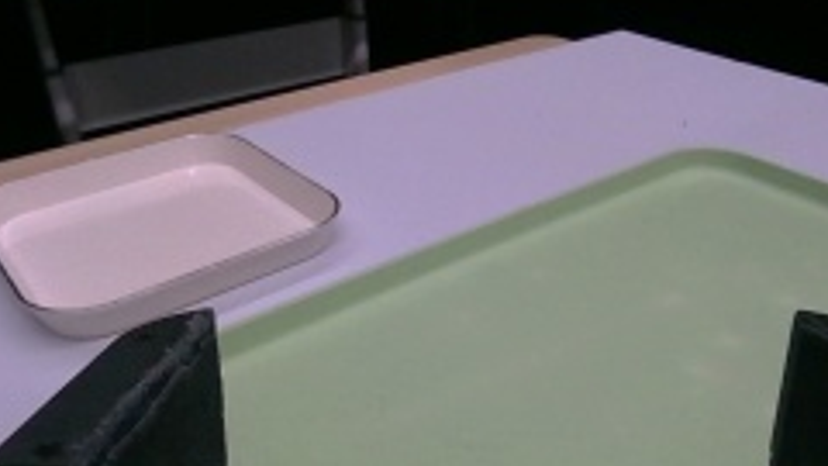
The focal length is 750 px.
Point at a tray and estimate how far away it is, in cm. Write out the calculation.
Location: (122, 236)
Endpoints: (4, 273), (318, 189)
Apparent size = √((318 - 4)² + (273 - 189)²) = 325 px
Actual size ≈ 15.6 cm
Depth = focal length × actual size / apparent size = 750 × 15.6 / 325 = 36.0 cm
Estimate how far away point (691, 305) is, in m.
0.33
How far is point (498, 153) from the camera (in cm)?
47.6
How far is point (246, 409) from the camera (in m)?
0.27
